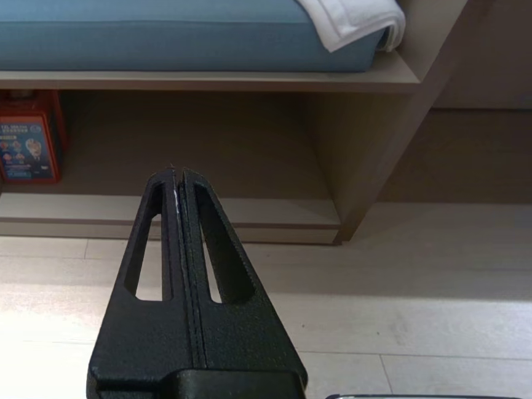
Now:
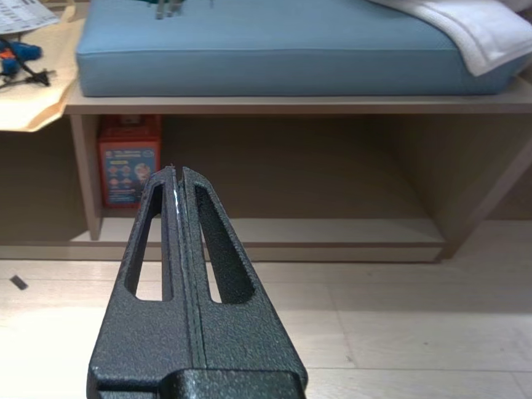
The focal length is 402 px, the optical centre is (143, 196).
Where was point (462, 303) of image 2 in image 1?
[351, 286]
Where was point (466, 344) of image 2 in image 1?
[343, 327]
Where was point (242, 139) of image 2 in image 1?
[160, 114]
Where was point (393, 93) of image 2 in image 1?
[255, 68]
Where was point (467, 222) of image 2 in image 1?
[356, 204]
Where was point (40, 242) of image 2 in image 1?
out of view
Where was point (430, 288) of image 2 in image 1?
[323, 270]
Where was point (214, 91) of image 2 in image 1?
[66, 65]
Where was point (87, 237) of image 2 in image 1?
out of view
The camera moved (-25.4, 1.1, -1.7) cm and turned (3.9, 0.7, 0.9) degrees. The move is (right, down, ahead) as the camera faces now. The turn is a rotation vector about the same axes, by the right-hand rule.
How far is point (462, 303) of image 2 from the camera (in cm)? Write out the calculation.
In image 1: (351, 286)
Lens distortion: small
Without the rotation = (351, 286) rotated by (-3.9, -0.7, -0.9) degrees = (350, 311)
Shift in x = 350 − 462 = -112 px
Pixels from centre = 350 − 143 = 207 px
Depth = (focal length × move right − pixels from centre × move ahead) ÷ shift = (402 × (-25.4) − 207 × (-1.7)) ÷ (-112) = (-10210.8 − (-351.9)) ÷ (-112) = -9858.9 ÷ (-112) = 88.0 cm
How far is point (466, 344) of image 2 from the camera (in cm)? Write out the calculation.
In image 1: (343, 327)
Lens distortion: small
Without the rotation = (343, 327) rotated by (-3.9, -0.7, -0.9) degrees = (344, 354)
Shift in x = 344 − 466 = -122 px
Pixels from centre = 344 − 143 = 201 px
Depth = (focal length × move right − pixels from centre × move ahead) ÷ shift = (402 × (-25.4) − 201 × (-1.7)) ÷ (-122) = (-10210.8 − (-341.7)) ÷ (-122) = -9869.1 ÷ (-122) = 80.9 cm
